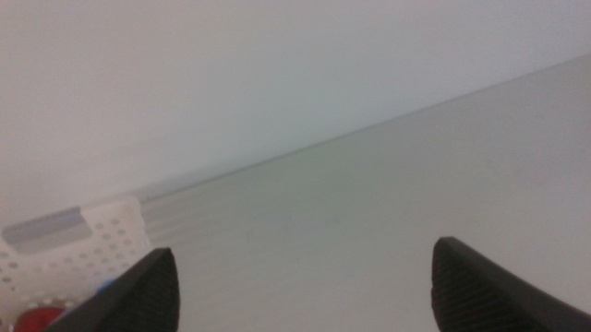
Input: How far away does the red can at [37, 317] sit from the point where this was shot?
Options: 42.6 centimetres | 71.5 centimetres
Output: 42.6 centimetres
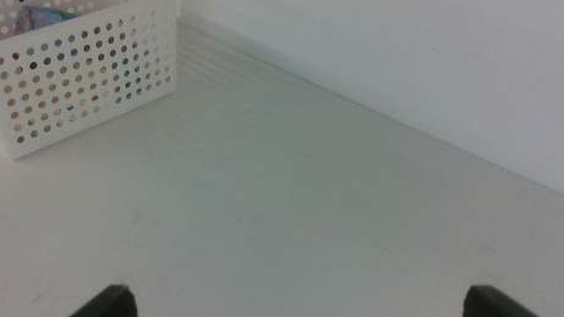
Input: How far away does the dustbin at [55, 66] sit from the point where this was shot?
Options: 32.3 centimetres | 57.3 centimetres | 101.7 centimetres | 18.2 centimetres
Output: 57.3 centimetres
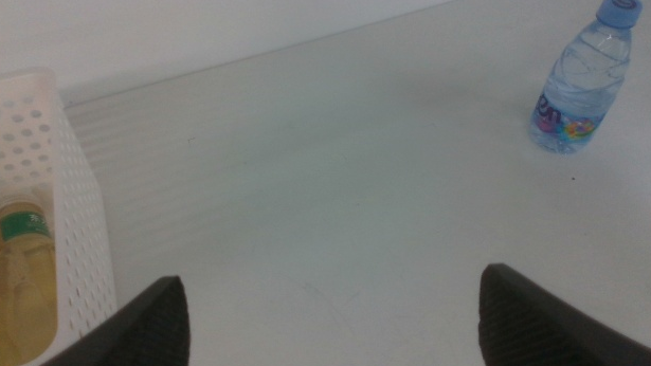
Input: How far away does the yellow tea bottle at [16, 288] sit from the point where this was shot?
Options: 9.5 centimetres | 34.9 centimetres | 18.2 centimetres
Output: 34.9 centimetres
